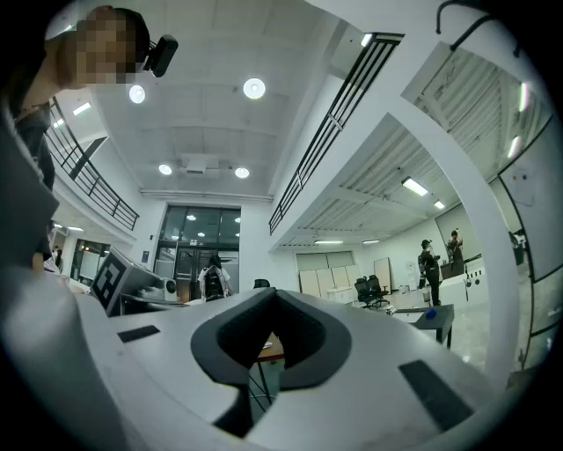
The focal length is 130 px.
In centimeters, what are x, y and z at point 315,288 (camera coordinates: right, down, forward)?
(160.1, 265.6, 514.5)

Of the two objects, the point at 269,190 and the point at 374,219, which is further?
the point at 269,190

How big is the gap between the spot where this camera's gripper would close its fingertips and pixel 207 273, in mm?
1958

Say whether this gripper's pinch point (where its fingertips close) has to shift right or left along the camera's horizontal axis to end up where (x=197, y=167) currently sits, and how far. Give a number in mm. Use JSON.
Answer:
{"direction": "left", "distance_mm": 2700}

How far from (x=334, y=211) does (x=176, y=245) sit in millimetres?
5803

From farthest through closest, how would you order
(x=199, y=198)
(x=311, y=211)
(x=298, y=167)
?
(x=199, y=198)
(x=298, y=167)
(x=311, y=211)

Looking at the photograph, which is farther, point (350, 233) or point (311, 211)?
point (350, 233)

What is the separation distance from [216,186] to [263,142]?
2.687 metres

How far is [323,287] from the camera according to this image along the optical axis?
17.213 feet

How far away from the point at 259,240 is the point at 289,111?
467.5cm

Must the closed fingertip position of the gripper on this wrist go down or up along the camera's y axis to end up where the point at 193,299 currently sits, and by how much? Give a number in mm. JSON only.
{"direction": "down", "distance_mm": 2687}

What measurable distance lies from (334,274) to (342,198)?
463.4 centimetres

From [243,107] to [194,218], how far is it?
466.9cm

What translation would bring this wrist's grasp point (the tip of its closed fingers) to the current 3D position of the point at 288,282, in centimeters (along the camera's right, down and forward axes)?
(48.0, 221.4, 489.9)

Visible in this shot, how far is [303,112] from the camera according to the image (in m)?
2.822

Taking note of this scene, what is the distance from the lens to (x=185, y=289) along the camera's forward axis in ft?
13.592

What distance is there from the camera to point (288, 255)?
5470 millimetres

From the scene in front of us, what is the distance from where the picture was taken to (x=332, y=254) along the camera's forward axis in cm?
612.2

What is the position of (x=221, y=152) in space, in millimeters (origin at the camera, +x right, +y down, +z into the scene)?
(-2148, -2778, 4574)

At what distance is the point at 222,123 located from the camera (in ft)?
11.960

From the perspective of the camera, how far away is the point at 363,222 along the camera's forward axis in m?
3.800

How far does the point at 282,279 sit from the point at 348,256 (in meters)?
3.746

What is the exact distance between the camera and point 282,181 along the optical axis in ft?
15.448

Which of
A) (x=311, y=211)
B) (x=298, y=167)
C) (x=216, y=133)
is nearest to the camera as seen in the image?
(x=311, y=211)

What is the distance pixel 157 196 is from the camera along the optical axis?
15.315 ft

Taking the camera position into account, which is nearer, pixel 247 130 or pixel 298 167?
pixel 298 167

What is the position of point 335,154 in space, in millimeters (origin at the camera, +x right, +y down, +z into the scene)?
(819, -981, 1653)
